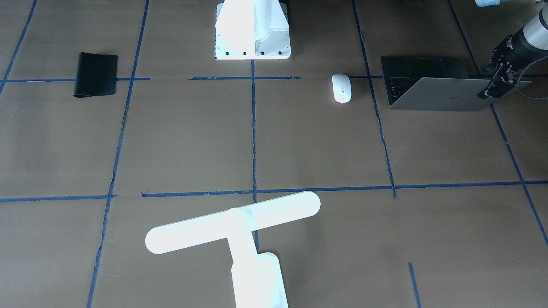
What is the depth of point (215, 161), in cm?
87.3
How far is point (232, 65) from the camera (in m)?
1.013
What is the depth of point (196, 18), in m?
1.096
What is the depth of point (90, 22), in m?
1.068
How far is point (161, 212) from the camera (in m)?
0.805
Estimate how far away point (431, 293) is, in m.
0.747
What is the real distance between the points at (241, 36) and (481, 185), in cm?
90.1
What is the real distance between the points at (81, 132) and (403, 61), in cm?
108.0
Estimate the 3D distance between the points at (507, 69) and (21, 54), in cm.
141.8
